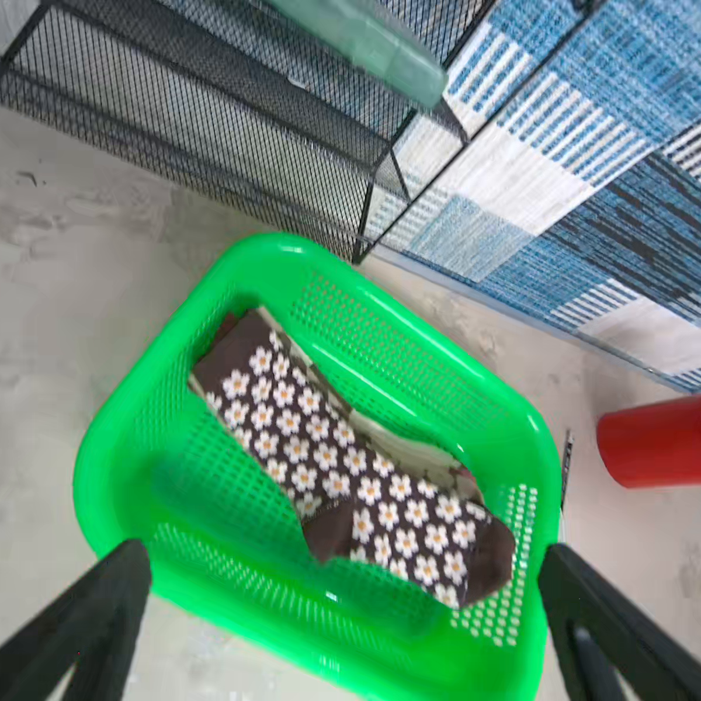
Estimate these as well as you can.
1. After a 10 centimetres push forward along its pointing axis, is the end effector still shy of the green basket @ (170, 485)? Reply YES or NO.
YES
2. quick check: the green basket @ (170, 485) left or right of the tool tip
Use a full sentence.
Relative to the gripper, the green basket @ (170, 485) is on the left.
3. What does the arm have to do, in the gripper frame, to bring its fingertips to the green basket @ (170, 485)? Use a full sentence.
In the gripper frame, the offset from the fingertips to the green basket @ (170, 485) is 15.1 centimetres to the left, 15.4 centimetres down and 17.2 centimetres forward.
